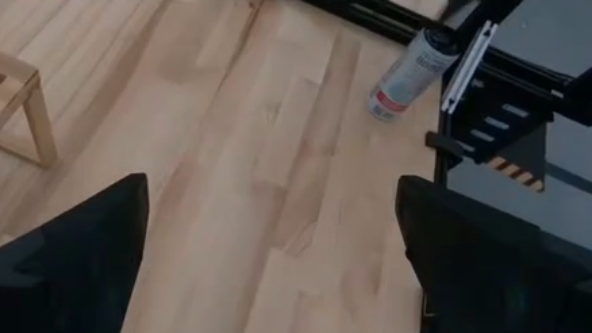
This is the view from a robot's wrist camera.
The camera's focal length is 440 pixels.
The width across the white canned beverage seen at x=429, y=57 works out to 2in.
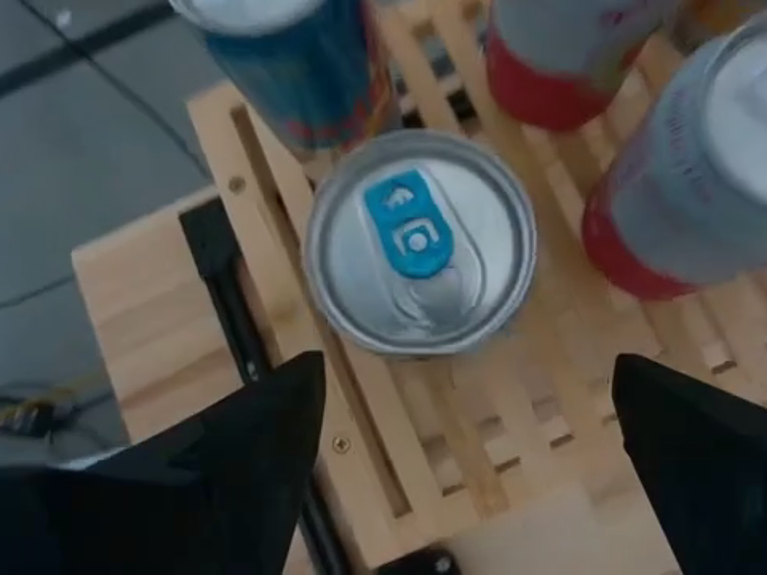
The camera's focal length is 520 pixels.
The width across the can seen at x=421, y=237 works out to 2in.
